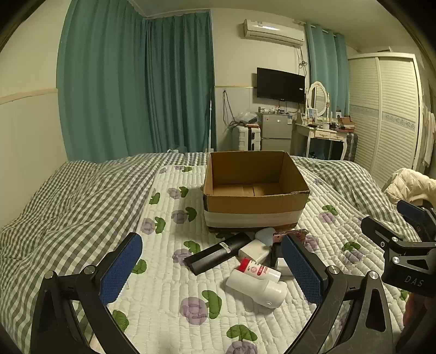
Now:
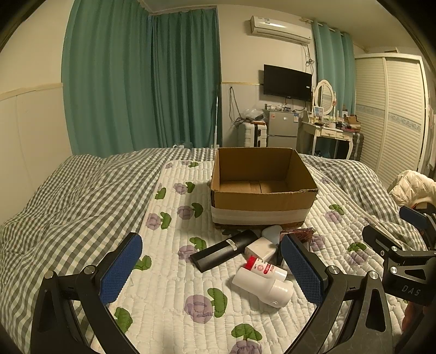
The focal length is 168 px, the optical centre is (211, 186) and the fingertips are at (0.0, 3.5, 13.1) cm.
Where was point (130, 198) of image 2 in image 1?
[124, 204]
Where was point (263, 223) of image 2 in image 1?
[256, 225]
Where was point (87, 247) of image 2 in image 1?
[83, 251]
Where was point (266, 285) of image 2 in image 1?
[259, 286]
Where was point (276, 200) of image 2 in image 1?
[268, 203]
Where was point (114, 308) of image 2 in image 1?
[112, 310]
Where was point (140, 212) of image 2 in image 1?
[135, 217]
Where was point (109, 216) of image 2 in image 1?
[105, 221]
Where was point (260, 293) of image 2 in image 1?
[254, 295]
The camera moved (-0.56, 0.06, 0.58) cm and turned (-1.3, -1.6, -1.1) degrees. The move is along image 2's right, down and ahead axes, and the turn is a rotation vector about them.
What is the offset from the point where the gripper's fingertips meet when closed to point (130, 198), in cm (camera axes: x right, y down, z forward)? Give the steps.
Match in image 1: (124, 204)
Lens distortion: too large to triangulate
Depth by eye ≈ 33.4 cm
Right of the camera ≈ -17.6 cm
Down from the camera ≈ 2.7 cm
Offset = (right, down, depth) - fingertips = (-17.6, 2.7, 33.4) - (0.0, 3.5, 13.1) = (-17.6, -0.8, 20.3) cm
Between the fingers? no
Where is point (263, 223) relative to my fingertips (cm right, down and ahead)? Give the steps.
Match in image 1: (256, 225)
Lens distortion: small
With the camera's turn undone = (256, 225) rotated by (1.3, 1.6, 1.1) degrees = (260, 222)
Shift in x = 260 - 263 = -3 px, too small to triangulate
Depth by eye ≈ 32.9 cm
Right of the camera ≈ 10.7 cm
Down from the camera ≈ 7.6 cm
Offset = (right, down, depth) - fingertips = (10.7, 7.6, 32.9) - (0.0, 3.5, 13.1) = (10.7, 4.1, 19.8) cm
Between the fingers? no
